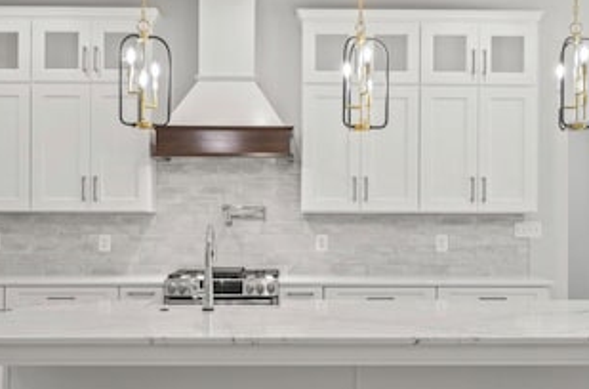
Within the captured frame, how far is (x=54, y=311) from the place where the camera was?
3629 mm

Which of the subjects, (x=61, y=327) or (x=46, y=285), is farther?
(x=46, y=285)

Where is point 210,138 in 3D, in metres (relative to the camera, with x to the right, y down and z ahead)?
(-0.52, -0.35, 5.48)

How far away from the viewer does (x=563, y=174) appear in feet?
19.7

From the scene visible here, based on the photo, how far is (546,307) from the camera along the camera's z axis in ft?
12.3

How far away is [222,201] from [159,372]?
105 inches

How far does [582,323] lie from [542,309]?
445 mm

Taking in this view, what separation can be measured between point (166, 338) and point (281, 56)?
3477 millimetres

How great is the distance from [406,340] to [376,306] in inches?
33.6

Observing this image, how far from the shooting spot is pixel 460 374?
11.3 ft

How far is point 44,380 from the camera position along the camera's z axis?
11.3 feet

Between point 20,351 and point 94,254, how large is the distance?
123 inches

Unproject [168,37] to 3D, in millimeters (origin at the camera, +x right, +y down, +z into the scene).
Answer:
(-866, -1083, 6064)

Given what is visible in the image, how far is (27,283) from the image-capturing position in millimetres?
5423

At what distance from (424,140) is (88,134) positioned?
2207 mm

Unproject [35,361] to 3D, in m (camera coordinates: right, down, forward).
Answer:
(-0.88, 0.57, 2.96)

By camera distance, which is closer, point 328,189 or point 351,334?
point 351,334

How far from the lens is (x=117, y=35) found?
5811 millimetres

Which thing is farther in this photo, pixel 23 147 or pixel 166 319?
pixel 23 147

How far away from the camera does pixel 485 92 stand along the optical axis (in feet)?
18.8

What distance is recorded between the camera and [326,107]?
19.0 ft
